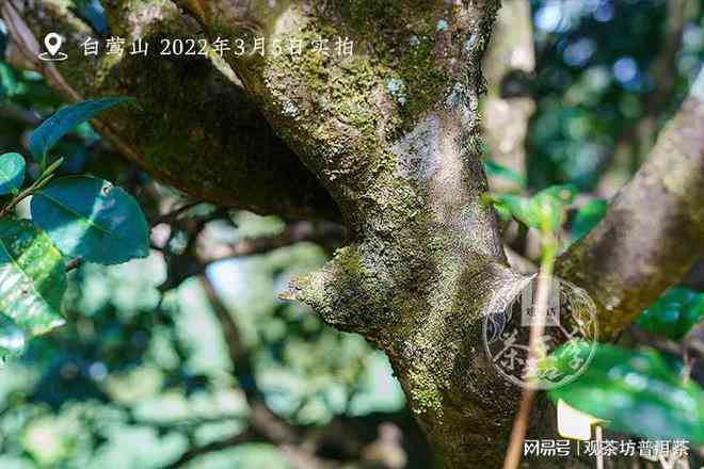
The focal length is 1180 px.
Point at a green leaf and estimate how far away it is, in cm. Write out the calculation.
Position in the image: (92, 220)
Endpoints: (34, 195), (148, 244)
Size in pixels = √((148 − 34)² + (244 − 195)²) = 124 px
Actual size ≈ 7.0 cm
Distance from the camera = focal length × actual size / size in pixels = 1180 × 7.0 / 124 = 66.6 cm
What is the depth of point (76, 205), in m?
0.66
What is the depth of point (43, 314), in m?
0.63
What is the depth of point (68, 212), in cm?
66.5
